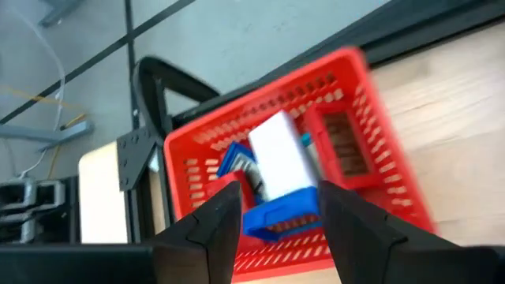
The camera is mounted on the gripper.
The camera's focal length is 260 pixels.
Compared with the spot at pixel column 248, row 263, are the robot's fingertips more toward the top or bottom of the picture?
Top
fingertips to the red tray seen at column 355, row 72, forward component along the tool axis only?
4.6 cm
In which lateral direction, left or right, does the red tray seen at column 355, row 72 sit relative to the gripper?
Right
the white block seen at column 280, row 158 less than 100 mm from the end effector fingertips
Yep
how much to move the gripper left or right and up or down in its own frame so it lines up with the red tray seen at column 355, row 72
Right: 4.4 cm / up: 4.5 cm
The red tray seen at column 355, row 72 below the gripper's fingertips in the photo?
Nope
